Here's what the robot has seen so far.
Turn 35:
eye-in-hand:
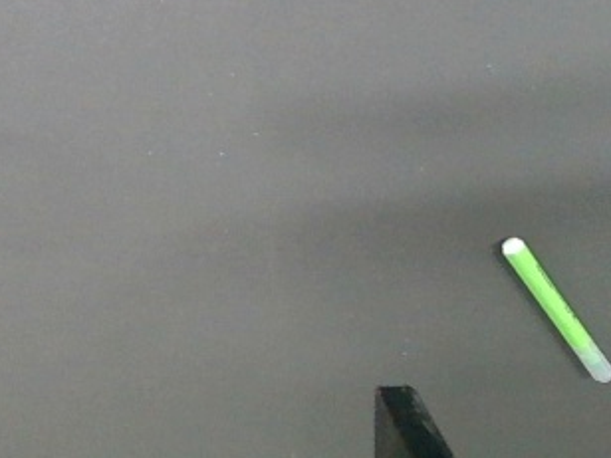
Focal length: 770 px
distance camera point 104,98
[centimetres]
51.1 centimeters
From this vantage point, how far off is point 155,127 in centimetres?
52.2 centimeters
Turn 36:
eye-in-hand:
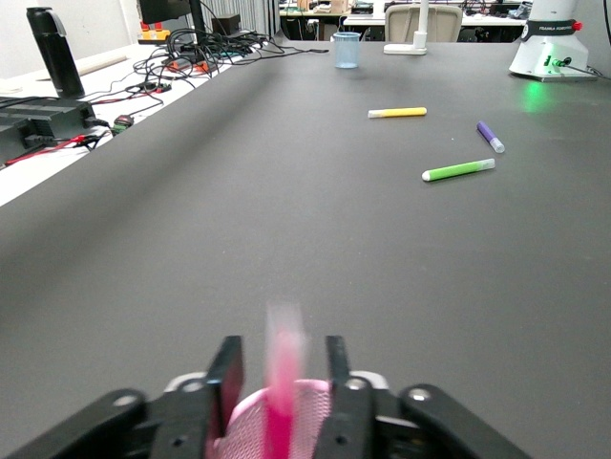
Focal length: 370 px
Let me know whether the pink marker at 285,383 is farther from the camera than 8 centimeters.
yes
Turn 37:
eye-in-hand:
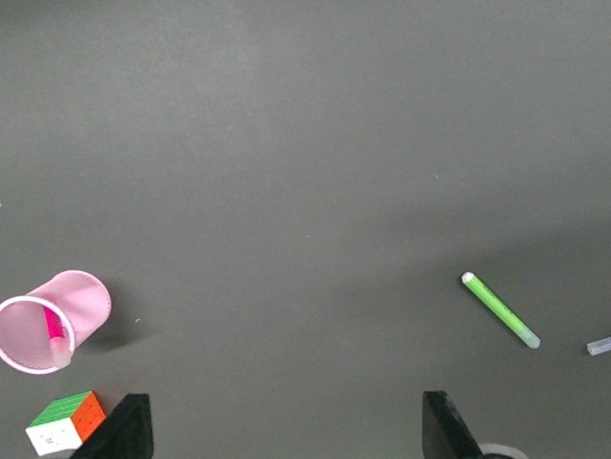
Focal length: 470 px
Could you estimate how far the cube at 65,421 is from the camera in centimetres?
55.9 centimeters
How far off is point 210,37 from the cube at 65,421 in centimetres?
48.0 centimeters
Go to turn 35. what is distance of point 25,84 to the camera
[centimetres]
50.4 centimeters
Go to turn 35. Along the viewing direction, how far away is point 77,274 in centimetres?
56.0 centimeters
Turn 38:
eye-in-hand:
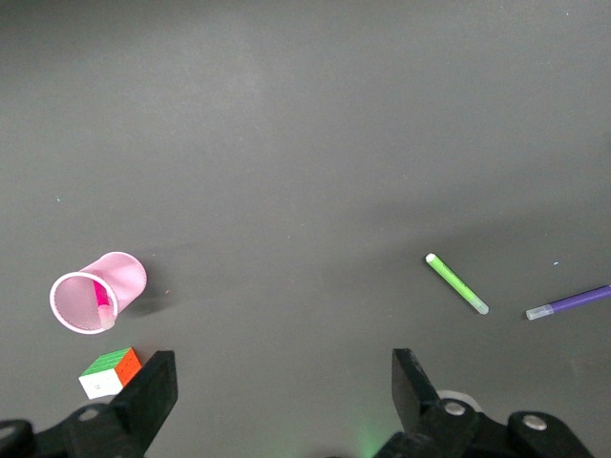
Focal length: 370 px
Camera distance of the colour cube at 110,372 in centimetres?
56.1 centimeters
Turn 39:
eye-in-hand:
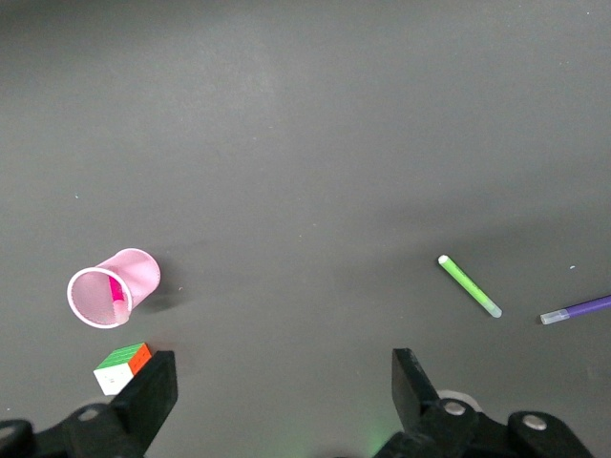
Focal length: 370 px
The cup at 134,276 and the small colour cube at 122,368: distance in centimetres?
16.2 centimeters
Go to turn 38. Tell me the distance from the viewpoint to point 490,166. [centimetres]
51.8 centimeters
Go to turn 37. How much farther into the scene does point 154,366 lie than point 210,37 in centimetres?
9.6 centimeters
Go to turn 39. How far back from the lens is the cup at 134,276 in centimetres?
52.5 centimeters
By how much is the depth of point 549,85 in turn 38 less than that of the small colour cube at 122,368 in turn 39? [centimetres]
8.5 centimeters
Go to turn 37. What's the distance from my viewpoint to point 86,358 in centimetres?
60.3 centimeters
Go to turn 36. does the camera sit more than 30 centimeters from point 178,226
yes
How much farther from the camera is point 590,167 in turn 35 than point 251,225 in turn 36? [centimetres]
7.5 centimeters
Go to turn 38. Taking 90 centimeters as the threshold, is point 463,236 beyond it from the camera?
no
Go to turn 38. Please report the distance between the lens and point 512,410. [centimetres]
62.2 centimeters
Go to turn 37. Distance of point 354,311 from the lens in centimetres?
56.9 centimeters
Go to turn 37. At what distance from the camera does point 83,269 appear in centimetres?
57.3 centimeters
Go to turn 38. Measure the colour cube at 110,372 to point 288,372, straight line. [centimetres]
27.5 centimeters
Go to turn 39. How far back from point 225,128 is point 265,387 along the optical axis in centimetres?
11.3 centimeters
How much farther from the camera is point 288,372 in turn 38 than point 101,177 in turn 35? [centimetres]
8.6 centimeters
